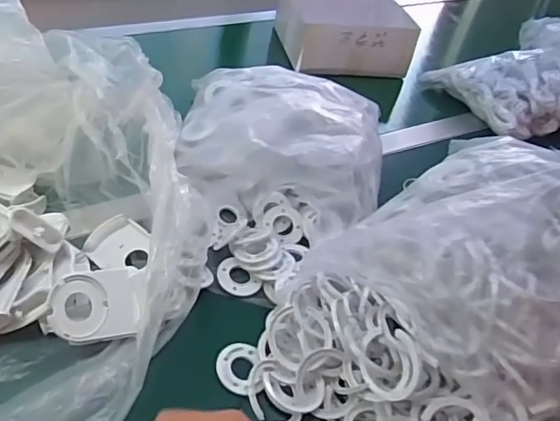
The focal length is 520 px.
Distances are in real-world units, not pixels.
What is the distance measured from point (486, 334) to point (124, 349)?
0.933 feet

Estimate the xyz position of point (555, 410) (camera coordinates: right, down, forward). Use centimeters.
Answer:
(18.3, 13.1, 41.6)

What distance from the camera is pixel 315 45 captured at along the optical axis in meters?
0.846

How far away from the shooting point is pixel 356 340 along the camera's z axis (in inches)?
17.65

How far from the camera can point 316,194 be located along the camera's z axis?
1.911ft

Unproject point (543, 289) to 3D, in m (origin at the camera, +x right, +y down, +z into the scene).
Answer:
(0.191, 0.053, 0.437)

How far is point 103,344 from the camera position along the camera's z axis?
0.439 meters

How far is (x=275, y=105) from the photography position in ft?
1.935

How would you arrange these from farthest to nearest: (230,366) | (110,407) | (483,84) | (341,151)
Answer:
1. (483,84)
2. (341,151)
3. (230,366)
4. (110,407)

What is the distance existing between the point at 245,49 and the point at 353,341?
217.0 cm

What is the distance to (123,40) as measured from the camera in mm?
519

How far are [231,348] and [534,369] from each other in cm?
22.6

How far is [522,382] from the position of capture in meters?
0.416

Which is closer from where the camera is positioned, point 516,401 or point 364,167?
point 516,401

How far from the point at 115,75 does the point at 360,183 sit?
0.277 m

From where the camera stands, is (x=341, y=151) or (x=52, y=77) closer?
(x=52, y=77)

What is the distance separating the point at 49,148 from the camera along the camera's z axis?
0.518 m

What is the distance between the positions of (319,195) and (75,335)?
288 mm

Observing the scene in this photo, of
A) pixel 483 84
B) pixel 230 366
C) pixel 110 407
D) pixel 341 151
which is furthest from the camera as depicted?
pixel 483 84

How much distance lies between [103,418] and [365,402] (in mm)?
203

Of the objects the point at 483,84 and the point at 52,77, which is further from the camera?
the point at 483,84

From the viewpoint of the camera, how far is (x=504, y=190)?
0.491 meters

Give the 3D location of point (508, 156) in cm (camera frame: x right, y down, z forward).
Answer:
(21.9, -5.8, 55.1)
